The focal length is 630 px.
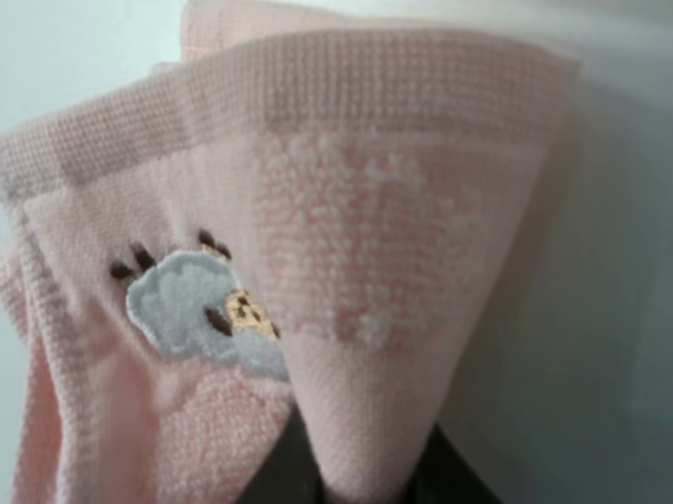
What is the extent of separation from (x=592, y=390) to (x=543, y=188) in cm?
3.5

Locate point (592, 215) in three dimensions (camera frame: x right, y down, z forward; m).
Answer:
(0.042, -0.007, 0.104)

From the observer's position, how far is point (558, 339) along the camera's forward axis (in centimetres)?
11.0

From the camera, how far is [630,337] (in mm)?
103

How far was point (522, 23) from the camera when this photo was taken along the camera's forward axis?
11.0 centimetres

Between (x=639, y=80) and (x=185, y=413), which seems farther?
(x=185, y=413)

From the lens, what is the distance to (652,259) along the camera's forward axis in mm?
98

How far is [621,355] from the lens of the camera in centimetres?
10.4

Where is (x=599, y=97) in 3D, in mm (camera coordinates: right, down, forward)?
(42, -25, 101)

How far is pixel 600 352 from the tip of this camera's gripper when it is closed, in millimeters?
44

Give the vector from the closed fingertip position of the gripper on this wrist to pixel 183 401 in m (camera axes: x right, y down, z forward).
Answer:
(-0.037, 0.000, 0.017)

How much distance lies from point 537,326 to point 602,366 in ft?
0.040

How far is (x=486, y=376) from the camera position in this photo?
120 millimetres

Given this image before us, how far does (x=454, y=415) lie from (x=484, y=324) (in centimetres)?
2.0

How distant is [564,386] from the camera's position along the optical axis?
11.0cm

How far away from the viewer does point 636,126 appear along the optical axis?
9.8 centimetres

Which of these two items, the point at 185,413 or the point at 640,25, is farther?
the point at 185,413

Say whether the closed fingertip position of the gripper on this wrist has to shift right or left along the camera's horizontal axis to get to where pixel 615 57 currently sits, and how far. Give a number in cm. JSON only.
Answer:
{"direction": "right", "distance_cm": 3.9}

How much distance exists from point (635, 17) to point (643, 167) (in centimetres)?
2.3

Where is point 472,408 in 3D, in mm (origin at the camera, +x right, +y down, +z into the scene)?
(26, 29, 122)

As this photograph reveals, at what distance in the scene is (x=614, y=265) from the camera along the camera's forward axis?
0.101m

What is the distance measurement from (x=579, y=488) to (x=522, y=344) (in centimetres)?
2.5
